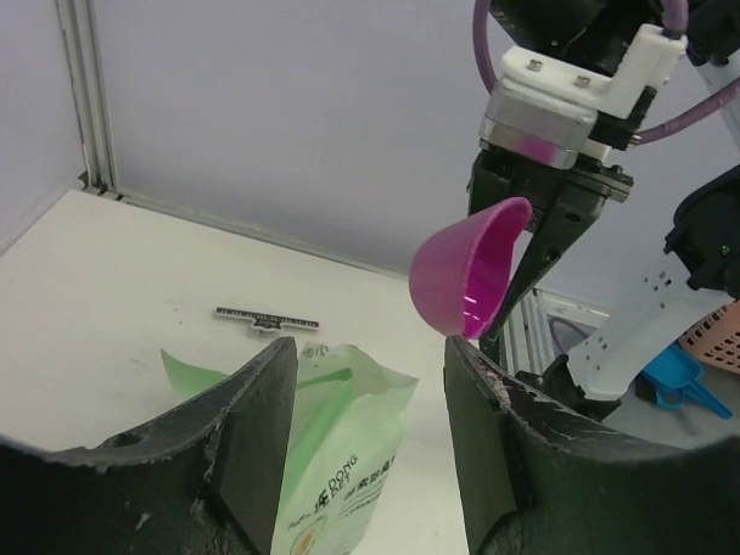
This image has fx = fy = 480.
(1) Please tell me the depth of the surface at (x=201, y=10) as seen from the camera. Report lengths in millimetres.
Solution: The depth is 628 mm.
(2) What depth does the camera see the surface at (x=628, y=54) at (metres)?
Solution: Roughly 0.167 m.
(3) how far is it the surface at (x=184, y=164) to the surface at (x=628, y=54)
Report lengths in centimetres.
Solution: Approximately 75.5 cm.
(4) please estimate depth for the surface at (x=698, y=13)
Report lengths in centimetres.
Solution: About 23.6 cm.
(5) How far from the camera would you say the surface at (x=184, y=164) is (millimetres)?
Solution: It's roughly 797 mm from the lens.
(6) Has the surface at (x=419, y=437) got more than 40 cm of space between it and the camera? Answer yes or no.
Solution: Yes.
